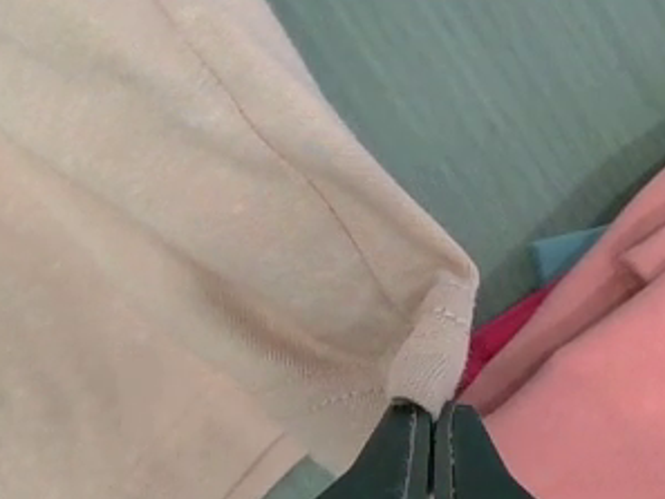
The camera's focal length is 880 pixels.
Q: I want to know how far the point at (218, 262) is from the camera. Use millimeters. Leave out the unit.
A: 221
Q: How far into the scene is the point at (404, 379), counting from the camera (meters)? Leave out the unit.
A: 0.14
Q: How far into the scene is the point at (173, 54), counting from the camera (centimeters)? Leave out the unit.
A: 21
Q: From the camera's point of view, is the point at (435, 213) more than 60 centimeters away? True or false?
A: False.
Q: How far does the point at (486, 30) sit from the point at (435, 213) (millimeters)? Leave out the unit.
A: 72
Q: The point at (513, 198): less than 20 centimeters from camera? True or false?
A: False.
